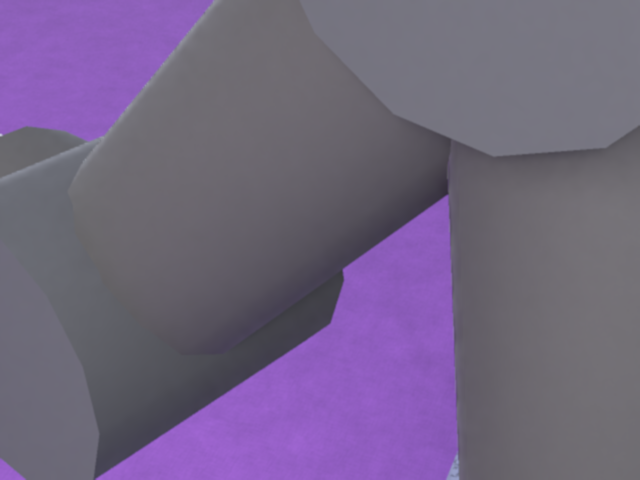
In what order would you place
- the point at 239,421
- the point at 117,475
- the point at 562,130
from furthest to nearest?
the point at 239,421, the point at 117,475, the point at 562,130

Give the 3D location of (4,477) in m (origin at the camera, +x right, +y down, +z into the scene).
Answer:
(-0.386, 0.290, 1.357)

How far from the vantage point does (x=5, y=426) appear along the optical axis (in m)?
0.391

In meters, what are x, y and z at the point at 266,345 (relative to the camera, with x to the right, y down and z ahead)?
(-0.019, 0.038, 0.399)

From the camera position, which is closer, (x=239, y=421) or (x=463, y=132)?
(x=463, y=132)

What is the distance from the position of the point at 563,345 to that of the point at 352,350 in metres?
1.358

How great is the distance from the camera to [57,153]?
415 millimetres

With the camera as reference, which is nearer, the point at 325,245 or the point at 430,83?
the point at 430,83

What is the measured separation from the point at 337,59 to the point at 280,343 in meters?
0.181

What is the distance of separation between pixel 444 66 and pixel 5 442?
25.5 cm

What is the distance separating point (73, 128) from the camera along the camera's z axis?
83.88 inches

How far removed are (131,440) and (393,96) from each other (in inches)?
7.39

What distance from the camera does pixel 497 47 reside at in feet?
0.649

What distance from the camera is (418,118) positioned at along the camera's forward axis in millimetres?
217

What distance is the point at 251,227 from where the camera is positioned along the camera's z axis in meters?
0.295

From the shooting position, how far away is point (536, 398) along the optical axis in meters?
0.250

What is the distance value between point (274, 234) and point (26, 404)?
128 mm

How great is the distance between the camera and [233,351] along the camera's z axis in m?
0.381

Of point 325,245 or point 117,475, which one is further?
point 117,475

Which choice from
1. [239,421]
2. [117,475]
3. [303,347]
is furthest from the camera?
[303,347]

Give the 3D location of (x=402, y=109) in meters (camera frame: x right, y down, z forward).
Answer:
(0.016, -0.026, 0.219)

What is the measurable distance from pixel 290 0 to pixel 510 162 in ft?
0.211

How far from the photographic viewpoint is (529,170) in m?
0.226
